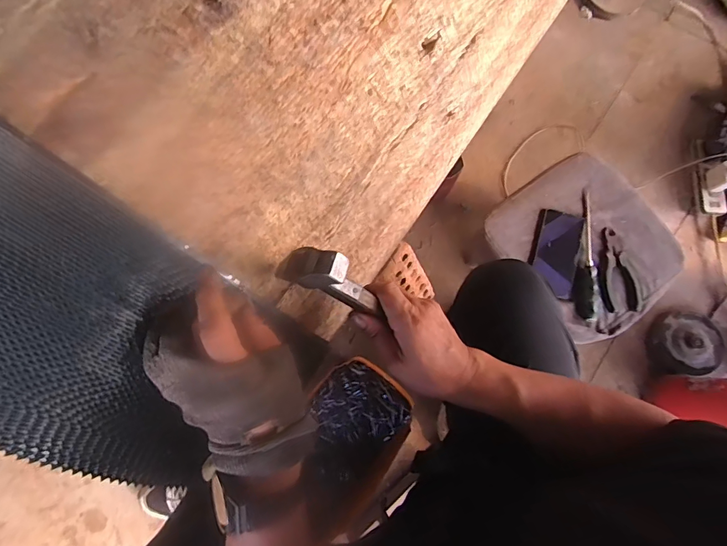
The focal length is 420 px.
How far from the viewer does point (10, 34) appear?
0.294m

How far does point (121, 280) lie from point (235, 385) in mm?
122

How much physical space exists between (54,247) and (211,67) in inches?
6.97

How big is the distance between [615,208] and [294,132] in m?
0.665

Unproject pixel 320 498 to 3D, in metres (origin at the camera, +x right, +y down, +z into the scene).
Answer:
(-0.051, 0.263, 0.485)

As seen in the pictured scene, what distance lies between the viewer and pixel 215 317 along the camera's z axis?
28.3cm

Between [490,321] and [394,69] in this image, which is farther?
[490,321]

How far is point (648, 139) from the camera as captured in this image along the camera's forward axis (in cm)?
100.3

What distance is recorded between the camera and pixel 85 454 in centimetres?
32.0

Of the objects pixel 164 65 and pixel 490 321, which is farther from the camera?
pixel 490 321

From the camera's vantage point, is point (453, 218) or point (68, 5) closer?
point (68, 5)

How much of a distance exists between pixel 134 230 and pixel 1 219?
0.079m

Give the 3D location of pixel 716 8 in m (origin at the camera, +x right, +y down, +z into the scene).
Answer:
(0.909, -0.679, 1.068)

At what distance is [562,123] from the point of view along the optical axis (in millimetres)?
1024

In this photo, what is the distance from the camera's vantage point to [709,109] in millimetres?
1009

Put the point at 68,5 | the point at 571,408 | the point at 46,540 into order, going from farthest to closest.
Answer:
the point at 46,540, the point at 571,408, the point at 68,5

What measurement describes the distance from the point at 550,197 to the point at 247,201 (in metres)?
0.634

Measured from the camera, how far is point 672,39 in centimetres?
101.5

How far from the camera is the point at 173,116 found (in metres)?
0.320

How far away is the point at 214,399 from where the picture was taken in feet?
0.943

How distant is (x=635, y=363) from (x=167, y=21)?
1.012 metres

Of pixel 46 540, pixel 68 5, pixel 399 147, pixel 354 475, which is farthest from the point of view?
pixel 46 540

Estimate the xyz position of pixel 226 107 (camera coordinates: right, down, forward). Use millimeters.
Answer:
(-110, -133, 335)
